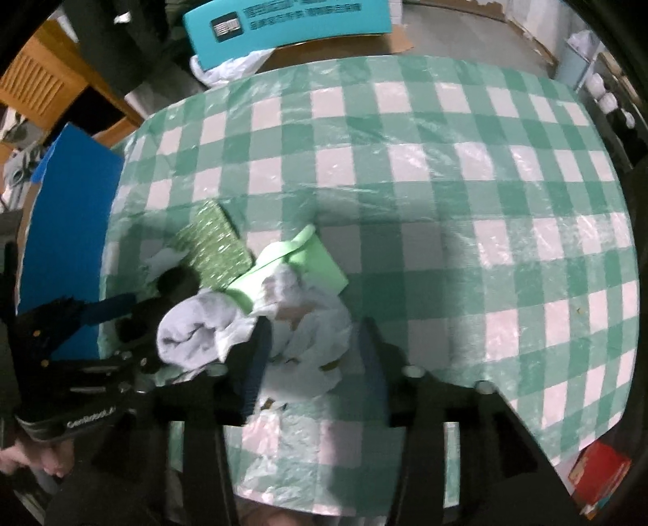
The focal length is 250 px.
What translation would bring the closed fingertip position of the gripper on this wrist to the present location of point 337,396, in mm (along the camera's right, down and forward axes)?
(15, 53, 19)

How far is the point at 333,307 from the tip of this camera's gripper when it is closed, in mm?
26

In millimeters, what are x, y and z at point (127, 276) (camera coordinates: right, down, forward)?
(-182, 15, 195)

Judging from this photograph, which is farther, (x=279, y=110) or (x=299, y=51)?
(x=299, y=51)

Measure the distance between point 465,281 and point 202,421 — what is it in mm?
171

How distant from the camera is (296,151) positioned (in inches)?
7.67

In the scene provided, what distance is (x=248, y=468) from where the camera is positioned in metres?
0.14

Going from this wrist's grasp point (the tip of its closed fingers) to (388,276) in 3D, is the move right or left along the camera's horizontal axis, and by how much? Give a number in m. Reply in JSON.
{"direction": "right", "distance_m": 0.050}

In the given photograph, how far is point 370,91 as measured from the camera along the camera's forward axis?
18.2cm

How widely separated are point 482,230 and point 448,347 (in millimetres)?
89

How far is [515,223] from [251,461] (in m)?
0.27

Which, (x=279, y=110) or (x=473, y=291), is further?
(x=279, y=110)

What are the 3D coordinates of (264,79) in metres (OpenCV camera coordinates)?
(-0.050, -0.183, 0.200)

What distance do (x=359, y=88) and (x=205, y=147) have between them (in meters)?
0.16

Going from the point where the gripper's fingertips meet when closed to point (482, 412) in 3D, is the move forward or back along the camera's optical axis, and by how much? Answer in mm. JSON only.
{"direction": "back", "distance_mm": 76}

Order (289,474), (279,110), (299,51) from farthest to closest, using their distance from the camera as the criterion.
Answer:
(299,51) → (279,110) → (289,474)

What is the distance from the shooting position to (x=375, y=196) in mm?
177

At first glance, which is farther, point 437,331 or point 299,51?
point 299,51

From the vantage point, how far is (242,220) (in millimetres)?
194

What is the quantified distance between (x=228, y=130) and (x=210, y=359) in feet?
0.67

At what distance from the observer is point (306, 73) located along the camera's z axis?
192mm

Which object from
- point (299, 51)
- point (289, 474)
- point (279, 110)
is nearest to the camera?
point (289, 474)

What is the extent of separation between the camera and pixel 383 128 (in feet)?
0.59

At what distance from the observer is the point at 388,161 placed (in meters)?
0.18

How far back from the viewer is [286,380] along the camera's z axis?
0.13 meters

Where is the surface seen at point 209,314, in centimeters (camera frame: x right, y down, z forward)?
(-6.4, 3.3, 14.3)

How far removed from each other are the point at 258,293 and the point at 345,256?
0.07m
